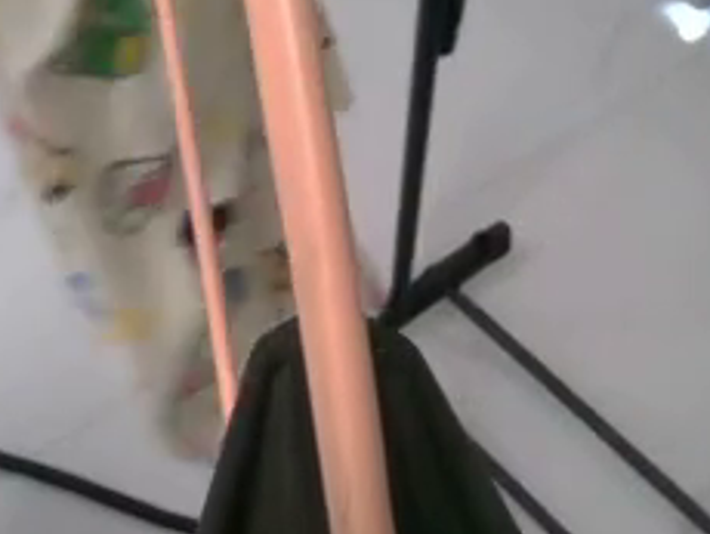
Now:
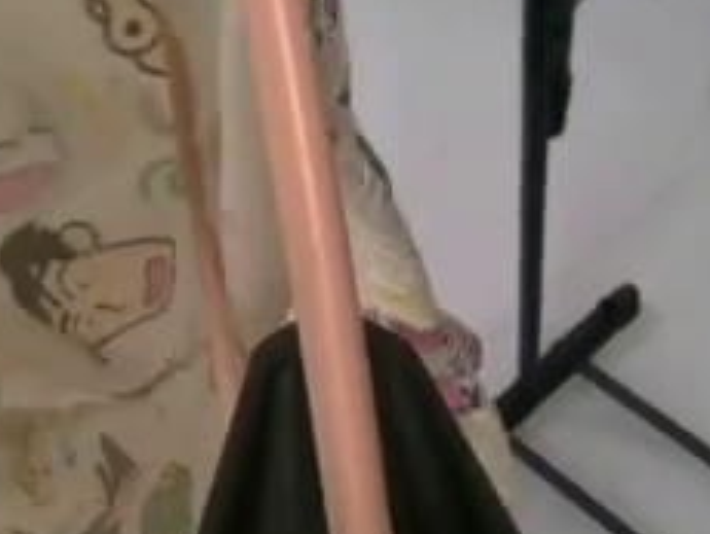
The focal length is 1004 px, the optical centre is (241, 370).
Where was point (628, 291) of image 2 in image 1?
[501, 229]
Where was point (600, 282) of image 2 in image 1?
[477, 217]
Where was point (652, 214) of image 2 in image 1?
[534, 162]
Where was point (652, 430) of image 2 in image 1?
[506, 356]
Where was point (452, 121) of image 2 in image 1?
[363, 53]
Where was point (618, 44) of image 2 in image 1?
[527, 3]
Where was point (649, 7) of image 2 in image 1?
out of view
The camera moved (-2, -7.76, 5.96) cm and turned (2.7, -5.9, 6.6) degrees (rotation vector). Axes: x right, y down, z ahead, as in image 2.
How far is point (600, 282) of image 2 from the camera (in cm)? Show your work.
In image 1: (477, 217)
Lens distortion: small
Without the rotation = (477, 217) rotated by (-2.7, 5.9, -6.6) degrees = (570, 229)
Parallax in y = 229 − 282 = -53 px
Pixels from centre = 229 − 370 = -141 px
Depth = (focal length × move down − pixels from centre × move ahead) / parallax = (1004 × (-7.76) − (-141) × 5.96) / (-53) = (-7791.04 − (-840.36)) / (-53) = -6950.68 / (-53) = 131.1 cm
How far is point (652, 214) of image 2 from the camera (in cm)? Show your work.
In image 1: (534, 162)
Lens distortion: small
Without the rotation = (534, 162) rotated by (-2.7, 5.9, -6.6) degrees = (622, 165)
Parallax in y = 165 − 214 = -49 px
Pixels from centre = 165 − 370 = -205 px
Depth = (focal length × move down − pixels from centre × move ahead) / parallax = (1004 × (-7.76) − (-205) × 5.96) / (-49) = (-7791.04 − (-1221.8)) / (-49) = -6569.24 / (-49) = 134.1 cm
